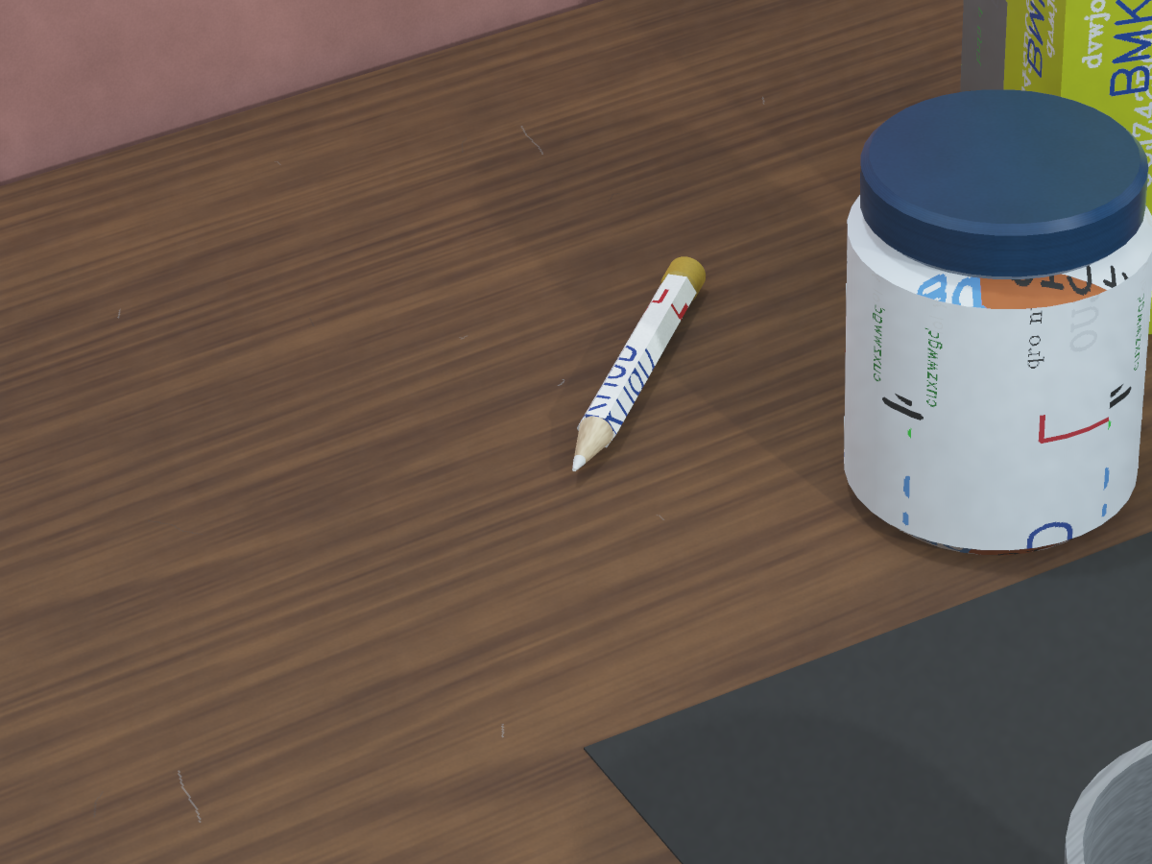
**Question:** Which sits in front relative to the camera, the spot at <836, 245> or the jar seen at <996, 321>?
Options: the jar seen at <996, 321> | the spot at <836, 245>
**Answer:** the jar seen at <996, 321>

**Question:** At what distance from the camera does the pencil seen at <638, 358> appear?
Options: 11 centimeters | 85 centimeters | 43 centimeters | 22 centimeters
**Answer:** 85 centimeters

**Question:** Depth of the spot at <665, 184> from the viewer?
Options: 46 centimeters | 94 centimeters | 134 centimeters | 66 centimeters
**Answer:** 94 centimeters

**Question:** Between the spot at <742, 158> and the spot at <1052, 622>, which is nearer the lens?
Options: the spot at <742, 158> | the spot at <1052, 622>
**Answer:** the spot at <1052, 622>

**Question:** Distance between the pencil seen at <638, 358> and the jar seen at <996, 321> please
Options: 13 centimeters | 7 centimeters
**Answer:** 13 centimeters

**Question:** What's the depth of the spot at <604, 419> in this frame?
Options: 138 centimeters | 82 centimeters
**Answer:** 82 centimeters

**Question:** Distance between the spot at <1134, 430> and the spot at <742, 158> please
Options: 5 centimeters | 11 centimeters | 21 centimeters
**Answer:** 21 centimeters

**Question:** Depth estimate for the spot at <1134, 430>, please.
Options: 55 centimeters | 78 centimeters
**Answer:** 78 centimeters

